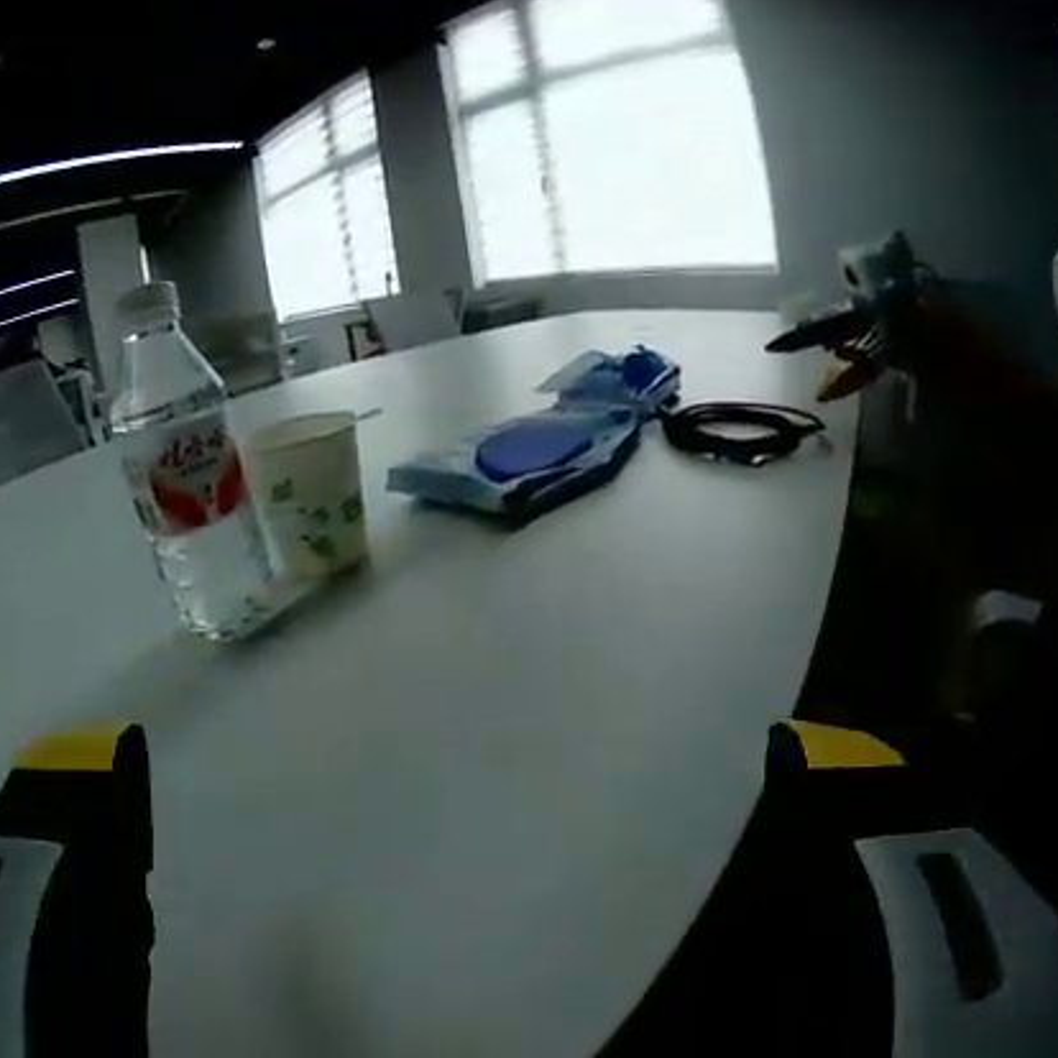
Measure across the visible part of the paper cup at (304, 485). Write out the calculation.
Real span ≈ 9.4 cm
Edges: (298, 417), (313, 575)
Span in pixels = sqrt((313 - 298)^2 + (575 - 417)^2) = 159 px
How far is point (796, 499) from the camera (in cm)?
31.3
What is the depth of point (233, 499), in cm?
24.1
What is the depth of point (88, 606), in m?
0.300
